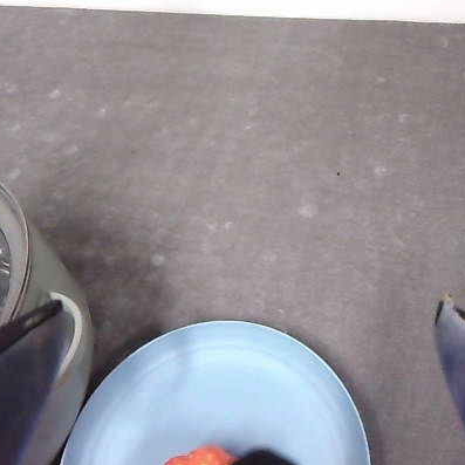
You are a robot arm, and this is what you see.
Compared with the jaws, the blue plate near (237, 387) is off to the left.
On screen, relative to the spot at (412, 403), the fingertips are higher.
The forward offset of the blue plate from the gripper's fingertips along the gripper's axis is 20.3 centimetres.
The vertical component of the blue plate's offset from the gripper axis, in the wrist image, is 19.0 centimetres down.
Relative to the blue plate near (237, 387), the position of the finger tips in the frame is higher.
